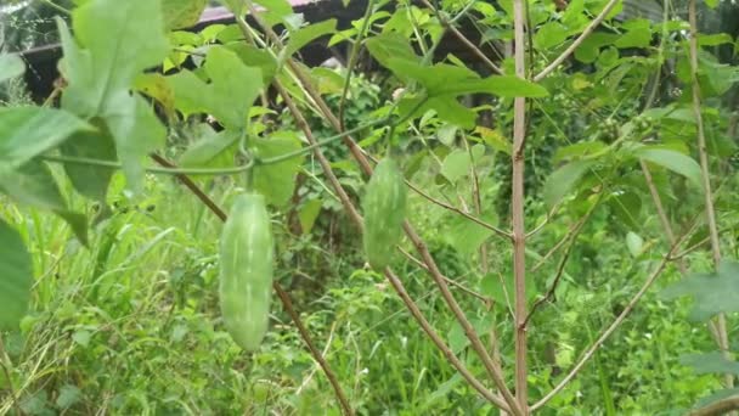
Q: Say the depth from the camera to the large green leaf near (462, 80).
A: 56.2 cm
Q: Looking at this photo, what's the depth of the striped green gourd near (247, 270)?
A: 49.7 cm
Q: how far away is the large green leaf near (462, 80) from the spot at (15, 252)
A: 19.4 cm
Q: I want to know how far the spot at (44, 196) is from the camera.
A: 47.1 cm
